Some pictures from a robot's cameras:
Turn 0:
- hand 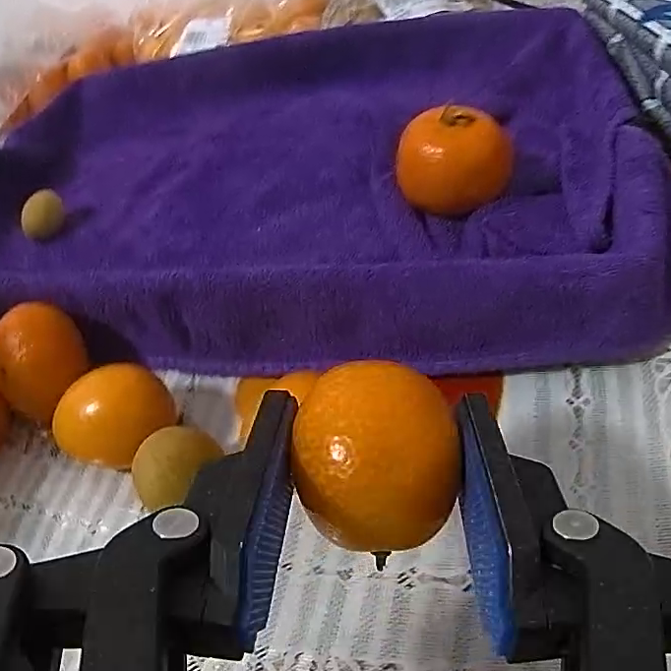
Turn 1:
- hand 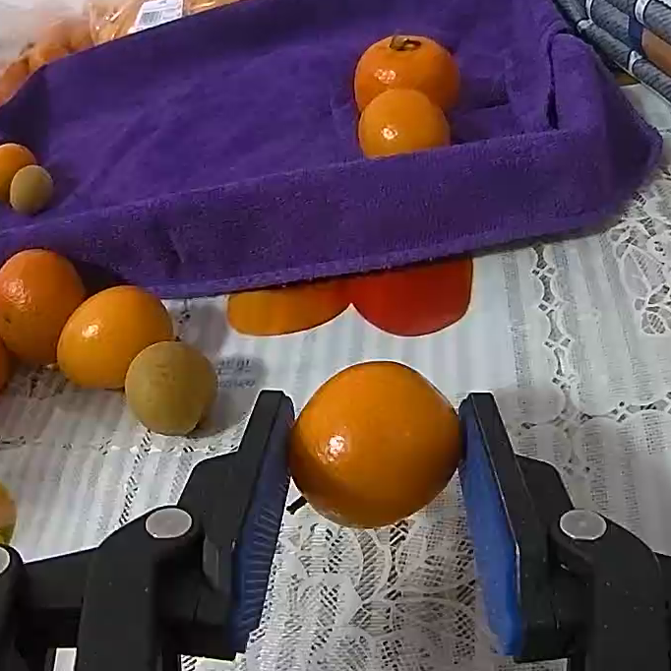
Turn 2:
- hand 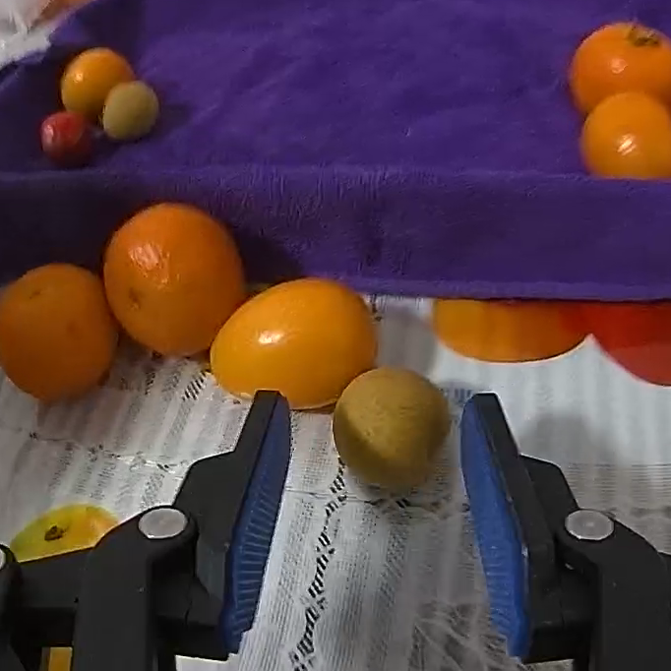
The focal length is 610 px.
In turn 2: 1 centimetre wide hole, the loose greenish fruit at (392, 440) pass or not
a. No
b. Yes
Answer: a. No
